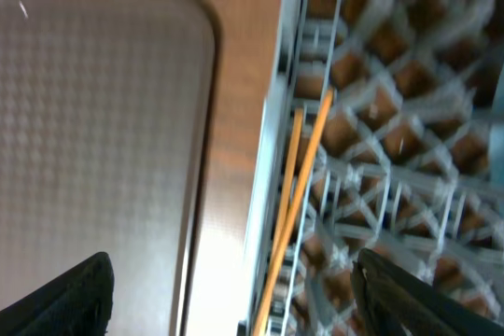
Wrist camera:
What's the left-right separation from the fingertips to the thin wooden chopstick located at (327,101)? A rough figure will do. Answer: 8cm right
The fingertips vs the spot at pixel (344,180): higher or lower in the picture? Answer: lower
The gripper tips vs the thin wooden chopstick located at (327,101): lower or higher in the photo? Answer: lower
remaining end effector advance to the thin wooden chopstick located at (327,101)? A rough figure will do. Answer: 18cm
